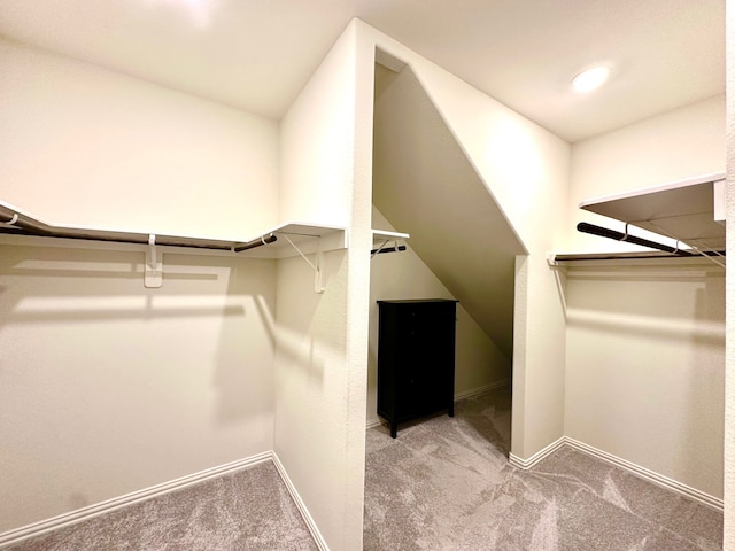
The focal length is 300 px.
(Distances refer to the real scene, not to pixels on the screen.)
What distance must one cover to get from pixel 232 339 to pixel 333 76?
1.67 m

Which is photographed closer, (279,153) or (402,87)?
(402,87)

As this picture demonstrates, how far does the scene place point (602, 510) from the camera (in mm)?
1734

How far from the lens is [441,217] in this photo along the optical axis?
2270 mm

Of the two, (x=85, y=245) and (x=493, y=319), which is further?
(x=493, y=319)

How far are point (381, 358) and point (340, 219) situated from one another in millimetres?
1548

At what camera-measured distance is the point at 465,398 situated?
10.7ft

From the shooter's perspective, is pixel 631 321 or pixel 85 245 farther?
pixel 631 321

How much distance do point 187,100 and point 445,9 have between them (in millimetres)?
1560

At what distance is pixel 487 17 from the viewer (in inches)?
51.6

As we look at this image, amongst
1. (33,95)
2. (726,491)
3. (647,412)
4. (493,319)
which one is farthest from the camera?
(493,319)

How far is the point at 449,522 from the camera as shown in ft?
5.33

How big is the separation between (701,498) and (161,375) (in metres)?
3.31

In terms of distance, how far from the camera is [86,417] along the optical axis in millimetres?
1609

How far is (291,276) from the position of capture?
190 cm

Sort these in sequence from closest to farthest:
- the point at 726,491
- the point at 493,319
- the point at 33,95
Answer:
the point at 726,491, the point at 33,95, the point at 493,319

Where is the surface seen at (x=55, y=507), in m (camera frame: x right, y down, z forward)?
(-1.60, 1.19, 1.54)

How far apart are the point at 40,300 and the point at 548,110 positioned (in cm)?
312

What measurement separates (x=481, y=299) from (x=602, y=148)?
151 cm

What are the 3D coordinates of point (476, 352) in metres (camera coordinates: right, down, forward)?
(1.22, 0.87, 3.38)

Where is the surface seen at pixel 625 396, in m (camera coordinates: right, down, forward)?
(1.83, 0.86, 2.13)

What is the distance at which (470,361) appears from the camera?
10.9 ft

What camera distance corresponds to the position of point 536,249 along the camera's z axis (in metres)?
2.11
